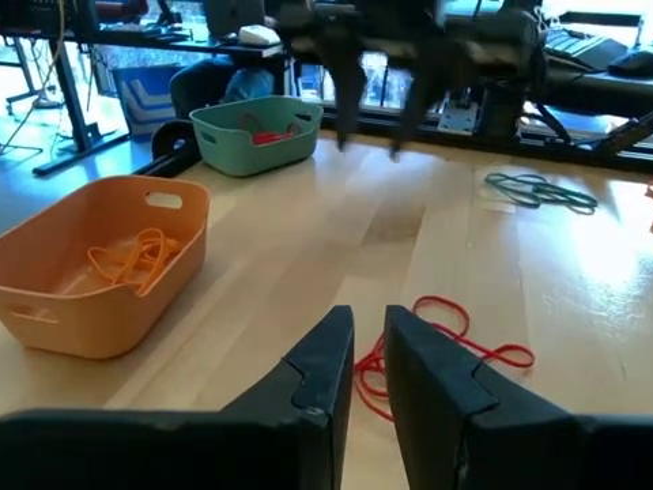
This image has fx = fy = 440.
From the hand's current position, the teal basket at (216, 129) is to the left.
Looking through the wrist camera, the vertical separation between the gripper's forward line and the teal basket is 0.5 inches up.
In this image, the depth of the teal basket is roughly 19.1 inches.
